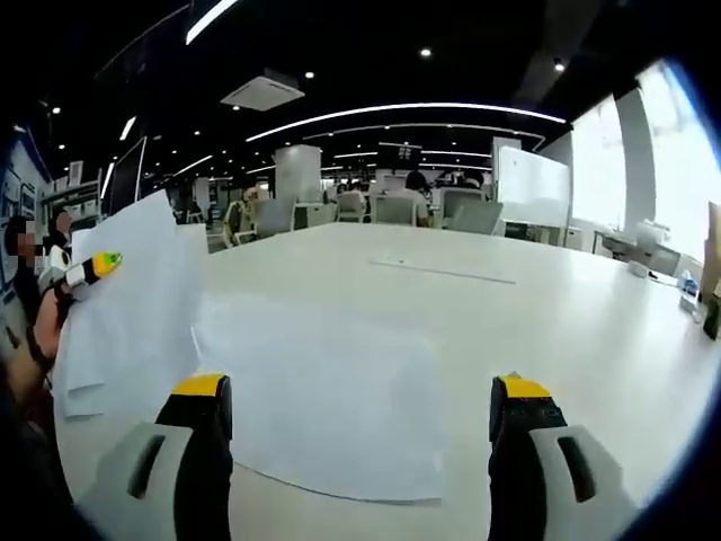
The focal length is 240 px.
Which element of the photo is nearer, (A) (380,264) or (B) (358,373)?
(B) (358,373)

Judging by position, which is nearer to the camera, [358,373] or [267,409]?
[267,409]

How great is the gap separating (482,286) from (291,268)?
0.36 m

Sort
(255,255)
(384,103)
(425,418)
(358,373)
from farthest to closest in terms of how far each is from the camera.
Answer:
1. (384,103)
2. (255,255)
3. (358,373)
4. (425,418)

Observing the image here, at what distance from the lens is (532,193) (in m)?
1.50

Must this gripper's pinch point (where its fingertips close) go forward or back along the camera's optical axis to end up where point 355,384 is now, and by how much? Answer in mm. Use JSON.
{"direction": "forward", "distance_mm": 42}

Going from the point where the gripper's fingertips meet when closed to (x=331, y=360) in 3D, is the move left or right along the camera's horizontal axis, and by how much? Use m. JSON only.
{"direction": "left", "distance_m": 0.037}

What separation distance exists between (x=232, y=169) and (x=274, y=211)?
3.34 metres

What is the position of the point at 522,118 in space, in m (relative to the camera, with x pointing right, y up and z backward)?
(3.251, 3.134, -3.174)

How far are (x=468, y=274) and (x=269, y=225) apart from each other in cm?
243.4

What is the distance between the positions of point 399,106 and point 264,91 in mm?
2329

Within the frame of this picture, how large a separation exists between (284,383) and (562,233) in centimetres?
282.1

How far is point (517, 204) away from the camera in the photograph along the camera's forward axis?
5.013ft

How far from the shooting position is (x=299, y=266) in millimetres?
471

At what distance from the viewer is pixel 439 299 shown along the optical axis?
319 mm

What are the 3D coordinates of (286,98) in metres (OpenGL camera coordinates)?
(-1.111, 2.616, -2.695)

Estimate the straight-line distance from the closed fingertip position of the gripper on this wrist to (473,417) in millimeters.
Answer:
81

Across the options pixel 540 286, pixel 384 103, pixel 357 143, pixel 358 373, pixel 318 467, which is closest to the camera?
pixel 318 467

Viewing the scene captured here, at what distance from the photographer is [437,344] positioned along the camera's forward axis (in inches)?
8.64

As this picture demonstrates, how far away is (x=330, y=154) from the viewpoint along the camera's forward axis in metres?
5.34

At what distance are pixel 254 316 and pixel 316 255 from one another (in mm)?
302

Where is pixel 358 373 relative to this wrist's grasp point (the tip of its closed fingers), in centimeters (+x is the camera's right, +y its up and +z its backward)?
(-1.3, -2.6, -5.5)

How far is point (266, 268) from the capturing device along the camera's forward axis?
0.46 meters

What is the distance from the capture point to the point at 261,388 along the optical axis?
15.9 centimetres

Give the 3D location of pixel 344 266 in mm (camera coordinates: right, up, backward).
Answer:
(-34, 15, -470)

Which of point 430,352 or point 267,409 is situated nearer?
point 267,409

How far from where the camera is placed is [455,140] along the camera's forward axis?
496.4 cm
